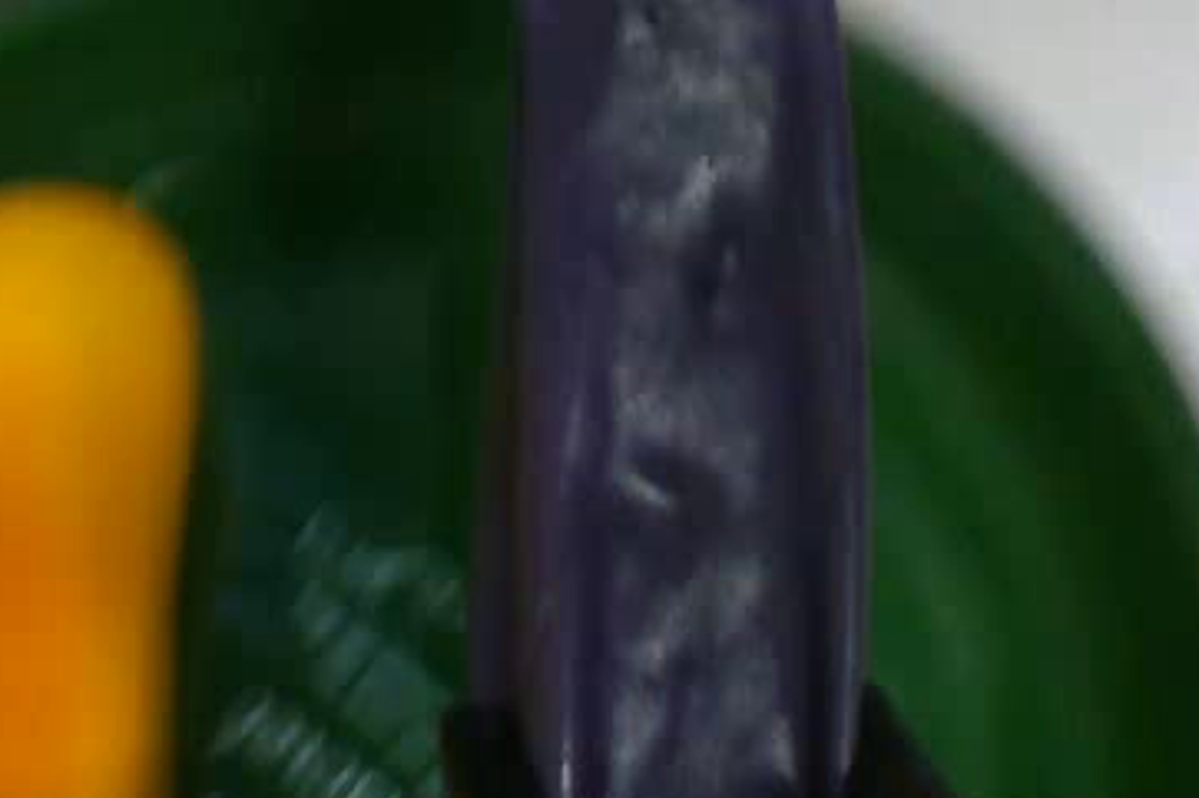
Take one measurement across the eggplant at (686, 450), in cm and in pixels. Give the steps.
Physical size: about 3.5 cm
Edges: (490, 448), (865, 453)
Size in pixels = sqrt((865 - 490)^2 + (453 - 448)^2) = 375 px
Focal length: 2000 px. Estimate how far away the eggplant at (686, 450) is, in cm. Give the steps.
Distance from the camera = focal length * physical size / size in pixels = 2000 * 3.5 / 375 = 18.7 cm
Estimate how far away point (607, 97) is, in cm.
18.6
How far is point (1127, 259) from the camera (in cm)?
27.7
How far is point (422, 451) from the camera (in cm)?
26.7
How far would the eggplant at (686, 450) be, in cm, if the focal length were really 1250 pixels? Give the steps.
Distance from the camera = focal length * physical size / size in pixels = 1250 * 3.5 / 375 = 11.7 cm
